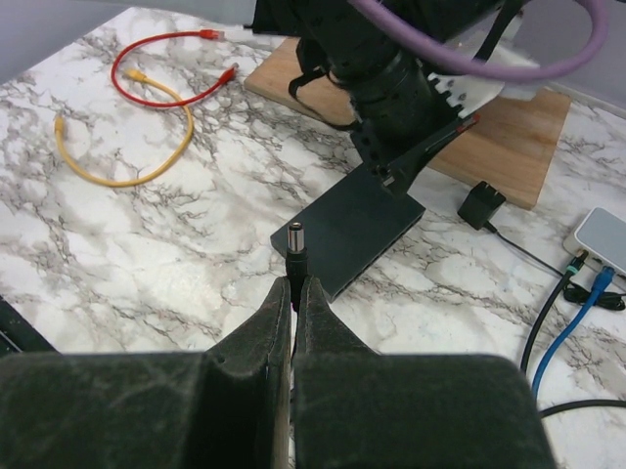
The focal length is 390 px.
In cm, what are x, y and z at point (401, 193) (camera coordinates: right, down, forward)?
(9.2, -4.5, 41.0)

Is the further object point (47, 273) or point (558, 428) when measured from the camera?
point (47, 273)

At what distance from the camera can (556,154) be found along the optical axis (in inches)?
20.79

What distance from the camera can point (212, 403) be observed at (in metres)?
0.041

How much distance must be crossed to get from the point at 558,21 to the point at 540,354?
1.542 ft

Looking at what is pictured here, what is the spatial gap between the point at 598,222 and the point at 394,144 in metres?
0.301

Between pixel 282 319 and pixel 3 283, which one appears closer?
pixel 282 319

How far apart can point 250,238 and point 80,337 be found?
0.209 metres

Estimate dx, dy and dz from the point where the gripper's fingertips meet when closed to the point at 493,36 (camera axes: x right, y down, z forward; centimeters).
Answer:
(12.3, -15.2, 10.2)

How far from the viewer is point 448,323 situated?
414 millimetres

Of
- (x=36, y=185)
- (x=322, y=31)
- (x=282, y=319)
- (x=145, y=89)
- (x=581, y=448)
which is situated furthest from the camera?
(x=145, y=89)

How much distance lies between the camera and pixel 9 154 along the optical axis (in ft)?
1.708

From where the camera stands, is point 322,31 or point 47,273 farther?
point 47,273

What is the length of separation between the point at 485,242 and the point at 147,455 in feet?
1.589

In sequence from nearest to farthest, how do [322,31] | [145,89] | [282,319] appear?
[282,319], [322,31], [145,89]

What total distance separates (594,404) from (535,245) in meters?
0.177

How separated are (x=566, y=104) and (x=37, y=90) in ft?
2.619

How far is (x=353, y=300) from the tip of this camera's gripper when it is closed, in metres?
0.286

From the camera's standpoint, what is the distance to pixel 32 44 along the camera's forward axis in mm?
634

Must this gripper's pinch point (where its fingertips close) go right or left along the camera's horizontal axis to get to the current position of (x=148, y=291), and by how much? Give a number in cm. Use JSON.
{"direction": "left", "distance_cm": 18.2}

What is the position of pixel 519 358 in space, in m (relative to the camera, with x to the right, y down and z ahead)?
(0.213, 0.127, 0.397)

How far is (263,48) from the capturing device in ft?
2.075

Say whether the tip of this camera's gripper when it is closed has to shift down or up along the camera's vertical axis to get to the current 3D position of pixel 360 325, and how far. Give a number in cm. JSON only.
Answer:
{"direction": "down", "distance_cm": 7.6}

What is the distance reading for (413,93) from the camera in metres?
0.282

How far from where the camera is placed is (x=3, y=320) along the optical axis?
41.5 centimetres

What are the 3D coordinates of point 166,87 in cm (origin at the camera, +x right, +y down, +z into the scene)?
(-22.7, -22.7, 58.1)

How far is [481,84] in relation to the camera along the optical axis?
11.73 inches
